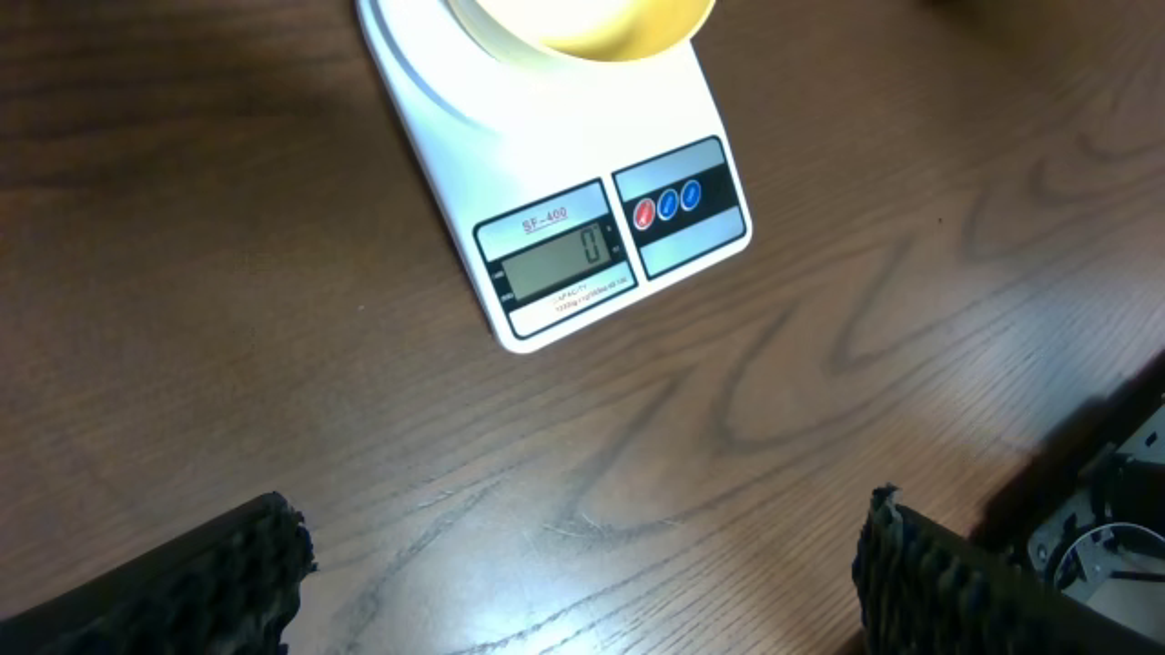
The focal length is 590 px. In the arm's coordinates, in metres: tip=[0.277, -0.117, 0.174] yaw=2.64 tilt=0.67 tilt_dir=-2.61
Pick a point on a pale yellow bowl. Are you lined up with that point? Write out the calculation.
Pale yellow bowl: pixel (601, 30)
Spot straight below the gripper: (430, 441)
Gap right in the image ≈ 0.059 m
Gap up in the image ≈ 0.181 m
Image right, in the arm's axes = (cos(yaw), sin(yaw)) = (cos(2.64), sin(2.64)) = (-0.877, 0.481)
Image up, in the arm's axes = (-sin(yaw), cos(yaw)) = (-0.481, -0.877)
Move = gap right · image right + gap up · image up = 0.059 · (-0.877, 0.481) + 0.181 · (-0.481, -0.877) = (-0.139, -0.130) m
New position = tip + move = (0.277, -0.117) + (-0.139, -0.130) = (0.138, -0.247) m
Length of the move = √((-0.139)² + (-0.130)²) = 0.190 m
Lined up (within 0.02 m)? 0.190 ≥ 0.02, so no
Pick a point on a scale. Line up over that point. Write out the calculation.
Scale: pixel (576, 153)
Spot straight below the gripper: (430, 441)
Gap right in the image ≈ 0.057 m
Gap up in the image ≈ 0.131 m
Image right, in the arm's axes = (cos(yaw), sin(yaw)) = (cos(2.64), sin(2.64)) = (-0.877, 0.481)
Image up, in the arm's axes = (-sin(yaw), cos(yaw)) = (-0.481, -0.877)
Move = gap right · image right + gap up · image up = 0.057 · (-0.877, 0.481) + 0.131 · (-0.481, -0.877) = (-0.113, -0.087) m
New position = tip + move = (0.277, -0.117) + (-0.113, -0.087) = (0.164, -0.204) m
Length of the move = √((-0.113)² + (-0.087)²) = 0.143 m
Already lined up (within 0.02 m)? 0.143 ≥ 0.02, so no
